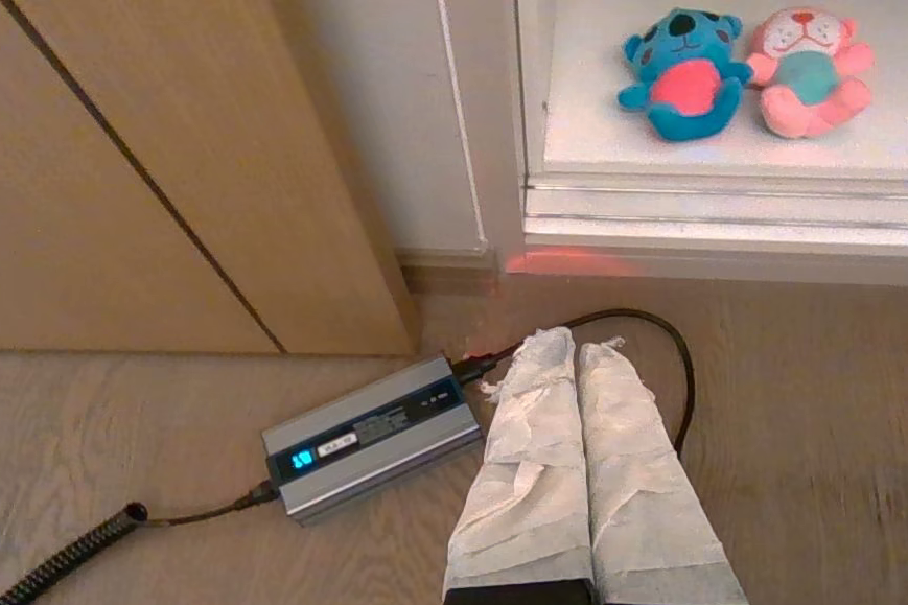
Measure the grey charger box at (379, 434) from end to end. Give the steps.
True span ≈ 22.5 cm
Edges: (273, 482), (463, 397)
Span in the image = sqrt((463 - 273)^2 + (482 - 397)^2) = 208 px
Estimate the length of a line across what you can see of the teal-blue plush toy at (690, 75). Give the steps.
True span ≈ 14.4 cm
Edges: (632, 68), (748, 83)
Span in the image = sqrt((748 - 632)^2 + (83 - 68)^2) = 117 px
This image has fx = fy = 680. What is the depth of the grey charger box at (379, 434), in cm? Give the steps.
Depth = focal length * true span / span in the image = 680 * 22.5 / 208 = 73.6 cm
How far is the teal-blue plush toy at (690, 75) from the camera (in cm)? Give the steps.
Depth = focal length * true span / span in the image = 680 * 14.4 / 117 = 83.7 cm
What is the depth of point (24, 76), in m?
0.454
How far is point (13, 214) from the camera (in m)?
0.595
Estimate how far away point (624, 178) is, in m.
0.845
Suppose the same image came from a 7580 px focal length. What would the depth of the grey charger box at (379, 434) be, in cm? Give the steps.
Depth = focal length * true span / span in the image = 7580 * 22.5 / 208 = 820.0 cm
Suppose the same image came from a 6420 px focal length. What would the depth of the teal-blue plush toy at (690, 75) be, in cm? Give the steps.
Depth = focal length * true span / span in the image = 6420 * 14.4 / 117 = 790.2 cm
